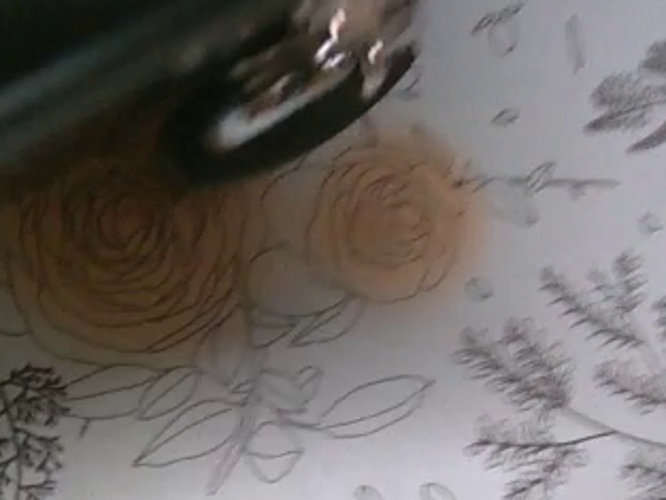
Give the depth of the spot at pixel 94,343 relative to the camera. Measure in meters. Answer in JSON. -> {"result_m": 0.12}
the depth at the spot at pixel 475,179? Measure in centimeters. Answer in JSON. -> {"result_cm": 14}
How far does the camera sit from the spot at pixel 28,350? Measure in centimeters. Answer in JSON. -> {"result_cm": 12}
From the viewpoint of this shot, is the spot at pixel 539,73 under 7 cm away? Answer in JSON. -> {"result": false}
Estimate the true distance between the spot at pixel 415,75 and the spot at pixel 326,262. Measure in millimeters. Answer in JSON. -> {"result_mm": 34}
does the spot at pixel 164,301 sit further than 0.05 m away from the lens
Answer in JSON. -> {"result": true}
